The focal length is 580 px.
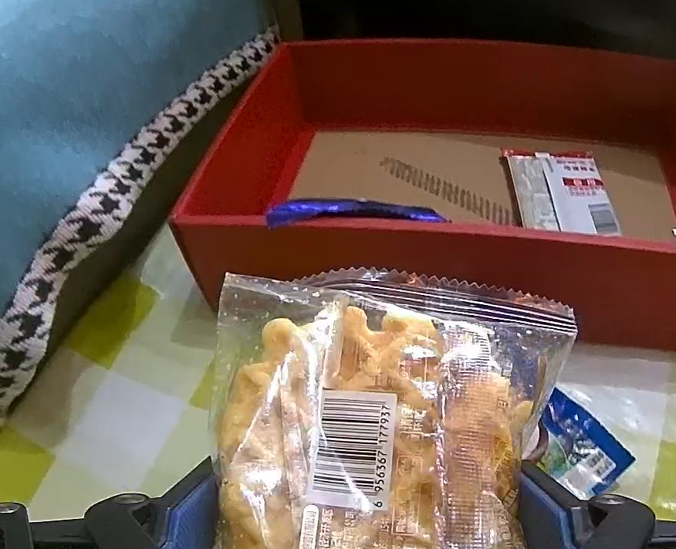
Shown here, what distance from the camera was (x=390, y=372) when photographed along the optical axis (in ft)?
0.414

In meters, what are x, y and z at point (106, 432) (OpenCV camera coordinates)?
(-0.118, 0.076, 0.267)

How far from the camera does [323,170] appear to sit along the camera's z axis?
0.375 metres

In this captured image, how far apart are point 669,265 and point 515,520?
0.151 m

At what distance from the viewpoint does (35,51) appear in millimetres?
256

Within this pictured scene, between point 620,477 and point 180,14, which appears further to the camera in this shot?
point 180,14

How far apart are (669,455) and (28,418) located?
0.322 metres

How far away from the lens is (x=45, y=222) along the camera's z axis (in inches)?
9.41

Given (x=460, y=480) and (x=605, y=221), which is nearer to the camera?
(x=460, y=480)

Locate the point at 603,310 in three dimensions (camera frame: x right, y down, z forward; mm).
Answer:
(119, 14, 240)

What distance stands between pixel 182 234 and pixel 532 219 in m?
0.183

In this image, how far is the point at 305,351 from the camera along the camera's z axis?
0.131m

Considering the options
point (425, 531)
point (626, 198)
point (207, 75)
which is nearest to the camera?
point (425, 531)

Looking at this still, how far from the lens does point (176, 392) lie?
0.277 meters

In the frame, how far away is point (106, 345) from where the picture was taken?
30.1cm

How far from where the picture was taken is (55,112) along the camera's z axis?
256 millimetres

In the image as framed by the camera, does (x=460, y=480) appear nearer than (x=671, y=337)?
Yes

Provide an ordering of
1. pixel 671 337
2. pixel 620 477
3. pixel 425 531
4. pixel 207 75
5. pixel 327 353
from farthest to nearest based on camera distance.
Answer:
pixel 207 75, pixel 671 337, pixel 620 477, pixel 327 353, pixel 425 531

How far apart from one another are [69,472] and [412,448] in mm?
213

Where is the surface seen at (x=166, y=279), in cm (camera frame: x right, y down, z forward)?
(-10.0, 0.2, 32.6)

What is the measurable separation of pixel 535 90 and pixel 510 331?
10.46 inches

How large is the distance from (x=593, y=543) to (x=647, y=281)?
175 millimetres

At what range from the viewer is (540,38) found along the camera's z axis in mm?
351
